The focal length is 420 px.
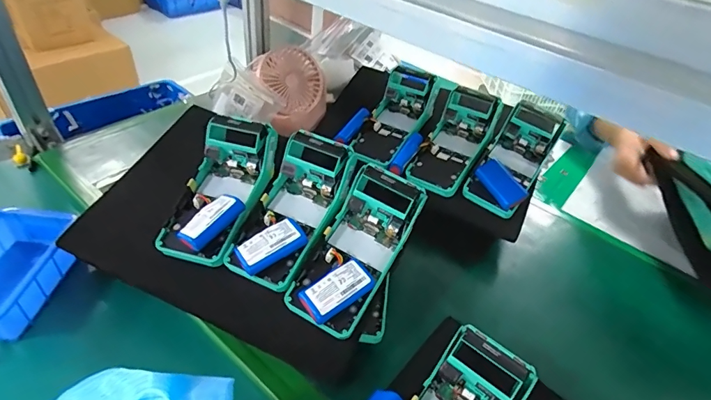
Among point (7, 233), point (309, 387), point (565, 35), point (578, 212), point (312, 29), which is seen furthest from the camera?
point (312, 29)

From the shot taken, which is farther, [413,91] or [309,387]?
[413,91]

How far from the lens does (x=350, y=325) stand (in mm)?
395

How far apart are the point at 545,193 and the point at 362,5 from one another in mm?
615

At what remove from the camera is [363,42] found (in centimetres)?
94.5

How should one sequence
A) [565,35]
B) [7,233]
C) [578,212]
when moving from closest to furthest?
[565,35] < [7,233] < [578,212]

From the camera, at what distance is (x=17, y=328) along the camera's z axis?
16.50 inches

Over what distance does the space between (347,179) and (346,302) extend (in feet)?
0.47

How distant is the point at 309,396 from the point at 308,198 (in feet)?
0.69

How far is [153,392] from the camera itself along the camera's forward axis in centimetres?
21.8

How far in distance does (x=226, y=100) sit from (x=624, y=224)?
25.91 inches

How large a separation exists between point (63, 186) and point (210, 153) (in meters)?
0.28

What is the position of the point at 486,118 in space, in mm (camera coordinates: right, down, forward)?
(191, -118, 608)

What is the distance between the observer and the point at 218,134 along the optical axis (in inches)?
19.22

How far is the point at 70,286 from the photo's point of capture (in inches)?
18.49

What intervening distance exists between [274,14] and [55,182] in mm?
544

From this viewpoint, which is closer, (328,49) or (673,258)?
(673,258)

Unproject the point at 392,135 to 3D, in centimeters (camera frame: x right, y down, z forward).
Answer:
(5.7, -10.1, 65.3)

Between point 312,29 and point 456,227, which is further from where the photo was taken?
point 312,29

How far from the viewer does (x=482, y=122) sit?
612 mm

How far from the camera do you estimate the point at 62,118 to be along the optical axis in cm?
100.7

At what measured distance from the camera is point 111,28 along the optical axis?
85.05 inches

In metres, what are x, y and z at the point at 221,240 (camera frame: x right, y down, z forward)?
(-0.140, 0.042, 0.434)
